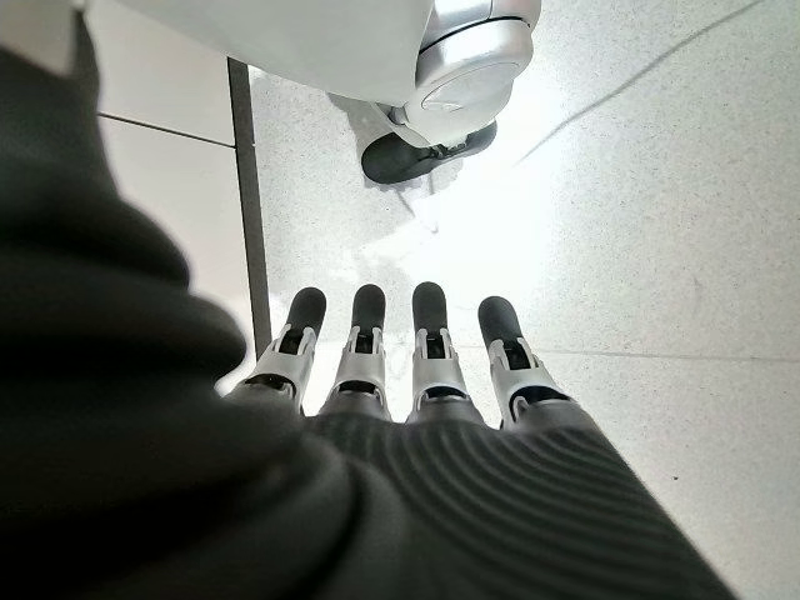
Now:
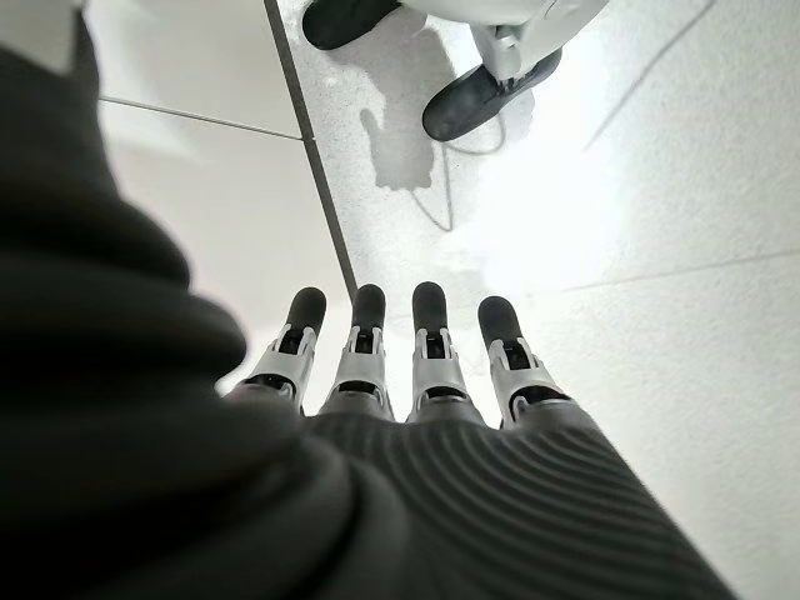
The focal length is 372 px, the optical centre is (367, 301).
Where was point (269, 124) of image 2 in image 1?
[197, 129]
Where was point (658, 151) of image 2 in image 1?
[557, 242]
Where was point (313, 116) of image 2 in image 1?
[257, 123]
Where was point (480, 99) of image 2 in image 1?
[416, 156]
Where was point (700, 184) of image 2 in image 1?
[586, 279]
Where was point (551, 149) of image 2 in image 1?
[471, 216]
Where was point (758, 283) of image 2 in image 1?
[616, 373]
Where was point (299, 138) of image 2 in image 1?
[231, 145]
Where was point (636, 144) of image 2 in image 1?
[541, 231]
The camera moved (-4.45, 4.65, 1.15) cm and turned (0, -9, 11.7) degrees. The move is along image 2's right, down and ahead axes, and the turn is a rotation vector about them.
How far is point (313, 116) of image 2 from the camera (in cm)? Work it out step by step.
Same point in image 1: (257, 123)
Lens distortion: small
Corrected for the turn = (257, 123) rotated by (0, 9, -11.7) degrees = (286, 149)
Disparity in y = 149 − 116 = 33 px
Pixels from centre = 149 − 301 = -152 px
Depth = (focal length × move down − pixels from centre × move ahead) / disparity = (372 × 4.65 − (-152) × 1.15) / 33 = (1729.8 − (-174.8)) / 33 = 1904.6 / 33 = 57.7 cm
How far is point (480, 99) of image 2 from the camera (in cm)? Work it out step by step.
Same point in image 1: (416, 156)
Lens distortion: small
Corrected for the turn = (416, 156) rotated by (0, 9, -11.7) degrees = (445, 139)
Disparity in y = 139 − 99 = 40 px
Pixels from centre = 139 − 301 = -162 px
Depth = (focal length × move down − pixels from centre × move ahead) / disparity = (372 × 4.65 − (-162) × 1.15) / 40 = (1729.8 − (-186.3)) / 40 = 1916.1 / 40 = 47.9 cm
